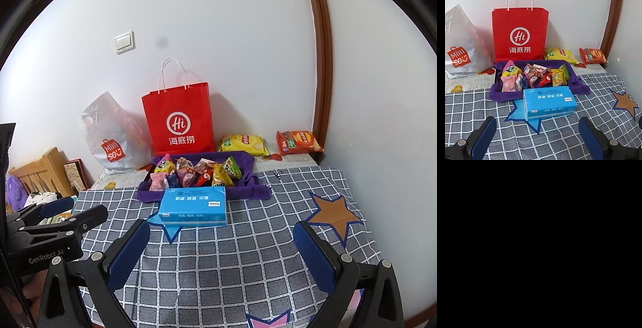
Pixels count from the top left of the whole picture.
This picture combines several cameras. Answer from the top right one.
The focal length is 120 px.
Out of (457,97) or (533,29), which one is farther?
(533,29)

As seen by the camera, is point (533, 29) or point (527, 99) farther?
point (533, 29)

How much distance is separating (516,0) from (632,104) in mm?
733

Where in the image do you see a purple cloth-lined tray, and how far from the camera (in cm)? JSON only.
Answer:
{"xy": [504, 93], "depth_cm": 37.8}

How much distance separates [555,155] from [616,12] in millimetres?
836

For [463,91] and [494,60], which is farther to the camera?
[494,60]

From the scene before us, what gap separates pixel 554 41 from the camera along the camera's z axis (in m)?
0.67

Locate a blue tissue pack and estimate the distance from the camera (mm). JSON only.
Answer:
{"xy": [549, 102], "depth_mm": 345}

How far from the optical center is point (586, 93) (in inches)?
18.63

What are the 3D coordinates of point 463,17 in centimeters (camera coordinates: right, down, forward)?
(-29.0, -23.5, 32.4)

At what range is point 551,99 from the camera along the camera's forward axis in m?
0.35

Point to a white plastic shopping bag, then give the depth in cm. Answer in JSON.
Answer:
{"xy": [456, 45], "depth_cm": 36.2}

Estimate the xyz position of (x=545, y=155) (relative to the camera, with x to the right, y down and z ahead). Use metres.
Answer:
(0.008, 0.194, 0.266)

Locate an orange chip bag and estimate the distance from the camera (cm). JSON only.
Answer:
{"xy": [592, 55], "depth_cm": 69.5}

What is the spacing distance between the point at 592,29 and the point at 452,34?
2.473ft

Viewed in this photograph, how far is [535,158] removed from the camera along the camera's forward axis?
0.26 metres

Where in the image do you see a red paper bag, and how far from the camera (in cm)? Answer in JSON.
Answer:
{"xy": [520, 36], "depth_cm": 48.3}

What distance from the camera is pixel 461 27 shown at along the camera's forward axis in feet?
1.08

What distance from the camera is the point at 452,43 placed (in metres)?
0.35

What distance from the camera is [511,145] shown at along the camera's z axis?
0.915ft

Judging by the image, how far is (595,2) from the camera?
566 mm

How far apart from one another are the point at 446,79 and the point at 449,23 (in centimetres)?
29.1

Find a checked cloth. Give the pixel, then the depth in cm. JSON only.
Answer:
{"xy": [532, 155], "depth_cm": 26.4}
